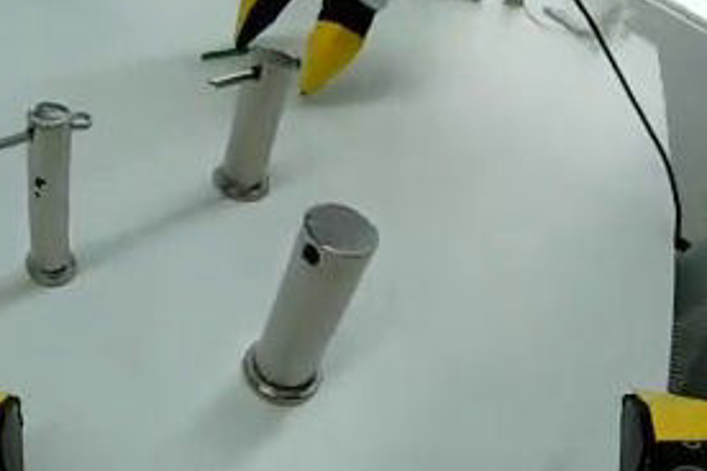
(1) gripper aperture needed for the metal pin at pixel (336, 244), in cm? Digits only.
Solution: 1.8
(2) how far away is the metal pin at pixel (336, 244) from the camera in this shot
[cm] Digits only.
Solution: 13.1
